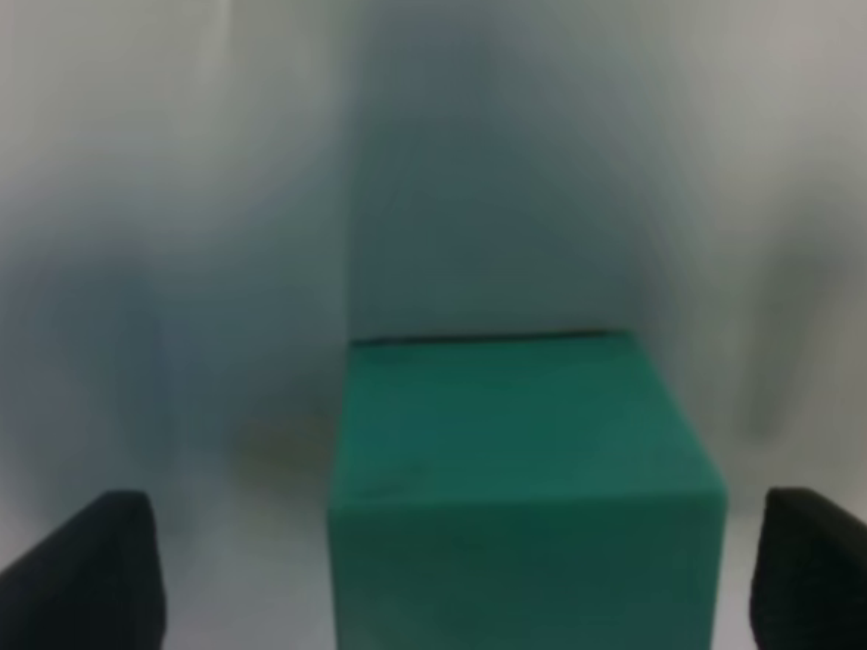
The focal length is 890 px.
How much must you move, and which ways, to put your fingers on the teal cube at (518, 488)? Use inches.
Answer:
0.2 inches to the right / 0.8 inches up / 0.9 inches back
